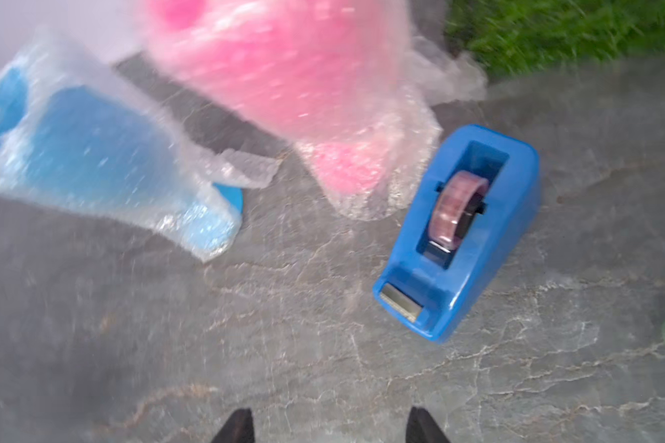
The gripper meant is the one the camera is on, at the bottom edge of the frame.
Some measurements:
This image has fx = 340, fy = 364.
> Do you need to move left to be aligned with the blue tape dispenser seen at column 476, row 203? (Y/N)
N
> How far sideways, vertically and forward or back is the bubble wrap seen at column 72, row 142 from the tool tip? Round it. Say it as you would aloud.
Left by fourteen centimetres, up by five centimetres, forward by thirteen centimetres
> How far should the end effector advance along its axis to be level with the blue tape dispenser seen at column 476, row 203? Round it. Say it as you would aloud.
Eleven centimetres
